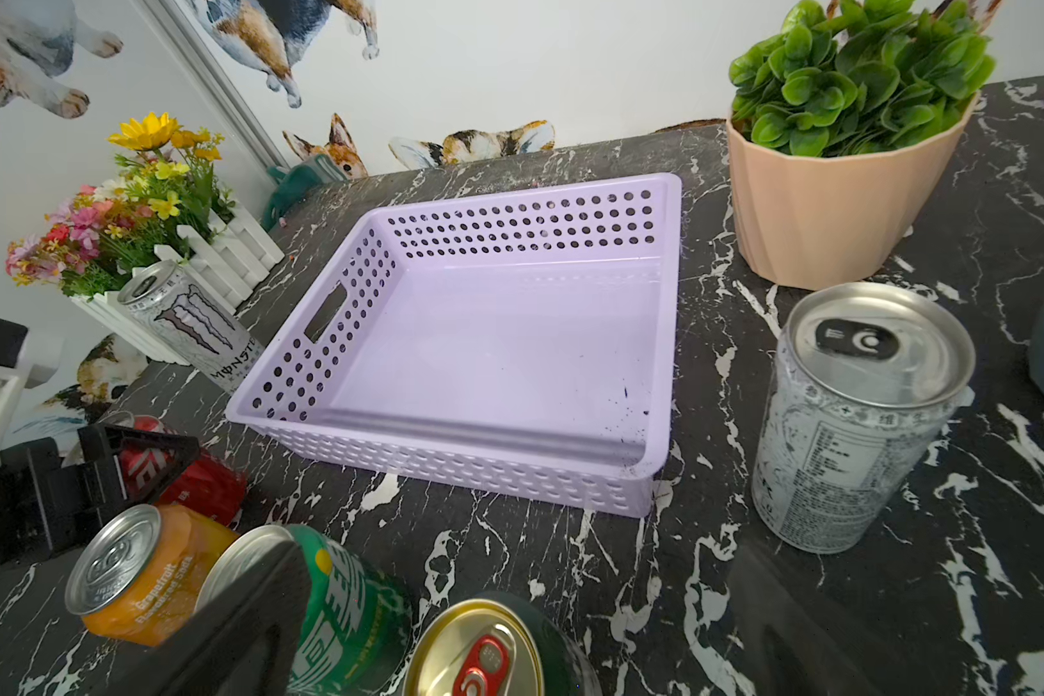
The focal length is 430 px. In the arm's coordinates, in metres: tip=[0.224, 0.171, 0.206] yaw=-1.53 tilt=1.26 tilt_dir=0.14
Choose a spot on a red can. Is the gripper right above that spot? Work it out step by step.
Red can: pixel (189, 472)
Where the gripper would land: (636, 688)
Gap right in the picture ≈ -0.322 m
Gap up in the picture ≈ 0.128 m
Picture right, in the arm's axes = (cos(yaw), sin(yaw)) = (cos(-1.53), sin(-1.53)) = (0.041, -0.999)
Picture up, in the arm's axes = (-sin(yaw), cos(yaw)) = (0.999, 0.041)
Move = gap right × picture right + gap up × picture up = -0.322 × (0.041, -0.999) + 0.128 × (0.999, 0.041) = (0.115, 0.327) m
New position = tip + move = (0.224, 0.171) + (0.115, 0.327) = (0.339, 0.498) m
Length of the move = √(0.115² + 0.327²) = 0.347 m
Lined up (within 0.02 m)? 0.347 ≥ 0.02, so no
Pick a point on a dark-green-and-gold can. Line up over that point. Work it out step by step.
Dark-green-and-gold can: pixel (490, 652)
Where the gripper would land: (636, 688)
Gap right in the picture ≈ -0.040 m
Gap up in the picture ≈ 0.000 m
Picture right, in the arm's axes = (cos(yaw), sin(yaw)) = (cos(-1.53), sin(-1.53)) = (0.041, -0.999)
Picture up, in the arm's axes = (-sin(yaw), cos(yaw)) = (0.999, 0.041)
Move = gap right × picture right + gap up × picture up = -0.040 × (0.041, -0.999) + 0.000 × (0.999, 0.041) = (-0.002, 0.040) m
New position = tip + move = (0.224, 0.171) + (-0.002, 0.040) = (0.222, 0.211) m
Length of the move = √((-0.002)² + 0.040²) = 0.040 m
Already lined up (within 0.02 m)? 0.040 ≥ 0.02, so no
